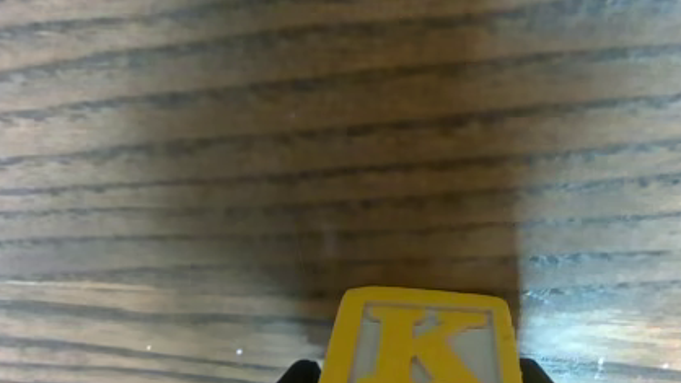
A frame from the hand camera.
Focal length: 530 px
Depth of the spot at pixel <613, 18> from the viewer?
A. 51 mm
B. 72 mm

B

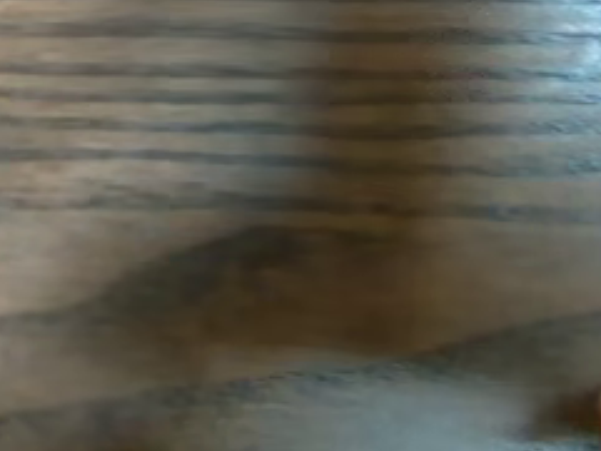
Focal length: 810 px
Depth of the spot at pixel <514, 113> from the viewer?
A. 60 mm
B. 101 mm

B

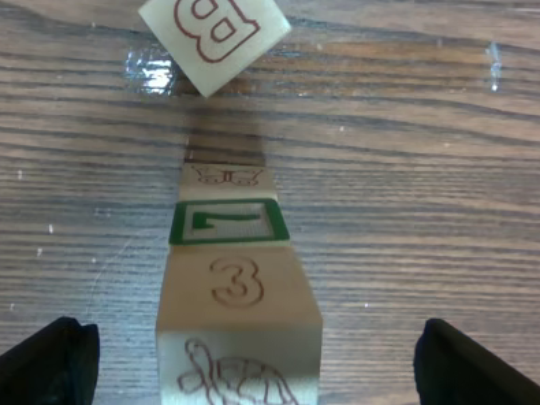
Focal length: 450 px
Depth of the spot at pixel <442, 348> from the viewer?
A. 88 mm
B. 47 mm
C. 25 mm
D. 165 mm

A

